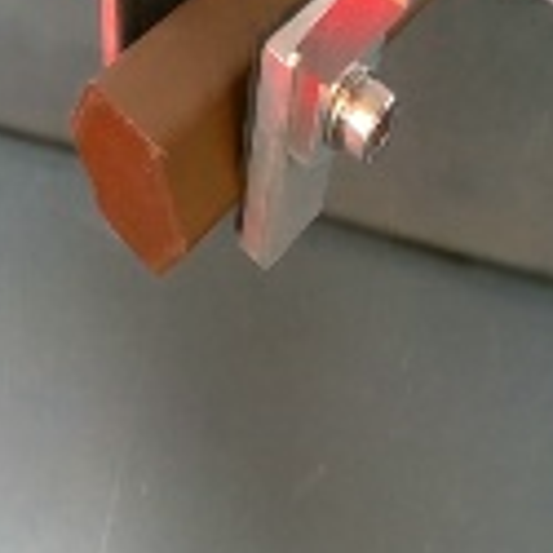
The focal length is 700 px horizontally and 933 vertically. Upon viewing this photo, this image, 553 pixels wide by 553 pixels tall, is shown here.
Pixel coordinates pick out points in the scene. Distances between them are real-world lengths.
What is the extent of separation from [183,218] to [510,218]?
0.712 feet

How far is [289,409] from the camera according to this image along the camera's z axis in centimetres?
28.2

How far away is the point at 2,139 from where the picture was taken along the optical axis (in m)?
0.323

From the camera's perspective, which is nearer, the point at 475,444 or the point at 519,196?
the point at 475,444

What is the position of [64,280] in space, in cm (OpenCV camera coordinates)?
(-9.3, 0.1, 29.4)

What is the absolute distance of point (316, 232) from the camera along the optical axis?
1.054ft

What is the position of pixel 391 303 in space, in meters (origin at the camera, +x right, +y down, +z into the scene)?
(0.048, 0.009, 0.311)

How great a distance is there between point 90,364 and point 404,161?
0.488 feet

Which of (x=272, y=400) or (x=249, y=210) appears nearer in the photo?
(x=249, y=210)

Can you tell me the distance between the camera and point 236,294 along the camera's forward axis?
30.3cm

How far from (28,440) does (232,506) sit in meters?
0.082

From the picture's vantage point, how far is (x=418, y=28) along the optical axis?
0.984 ft

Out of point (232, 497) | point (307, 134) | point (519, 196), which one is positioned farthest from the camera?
point (519, 196)

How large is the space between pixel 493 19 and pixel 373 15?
0.651 ft

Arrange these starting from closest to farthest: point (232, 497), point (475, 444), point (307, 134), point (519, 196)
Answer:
1. point (307, 134)
2. point (232, 497)
3. point (475, 444)
4. point (519, 196)

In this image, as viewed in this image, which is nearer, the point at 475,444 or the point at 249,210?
the point at 249,210

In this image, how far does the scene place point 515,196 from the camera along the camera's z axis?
0.311 meters

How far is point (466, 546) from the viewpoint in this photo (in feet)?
0.881

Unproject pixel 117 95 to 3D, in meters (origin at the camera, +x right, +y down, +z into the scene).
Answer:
(-0.029, -0.025, 0.126)

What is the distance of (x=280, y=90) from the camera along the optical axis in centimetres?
11.7

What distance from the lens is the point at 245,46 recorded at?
0.136 m

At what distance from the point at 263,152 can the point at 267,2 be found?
0.099ft

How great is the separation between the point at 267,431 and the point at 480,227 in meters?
0.115
